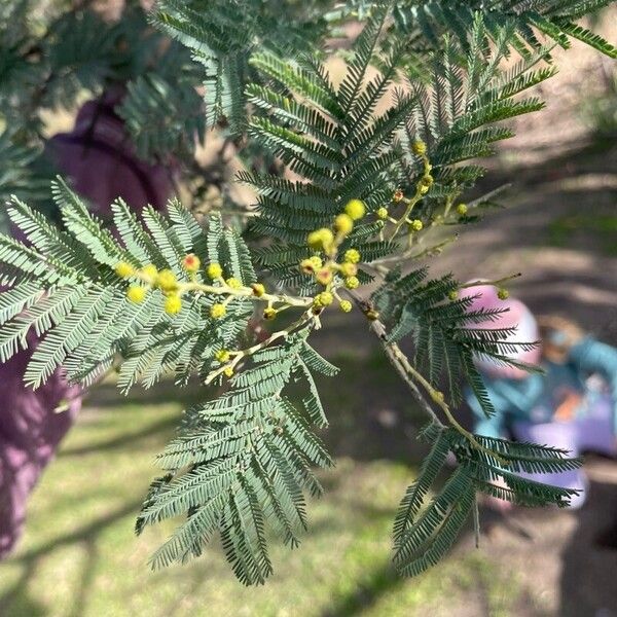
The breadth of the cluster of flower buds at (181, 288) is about 2.0 centimeters.
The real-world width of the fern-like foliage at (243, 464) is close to 5.4 centimeters.
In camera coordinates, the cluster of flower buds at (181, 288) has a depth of 29.6 centimeters.
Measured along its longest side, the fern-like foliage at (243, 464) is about 9.4 centimeters.
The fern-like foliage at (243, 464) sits 33.4 centimeters from the camera.
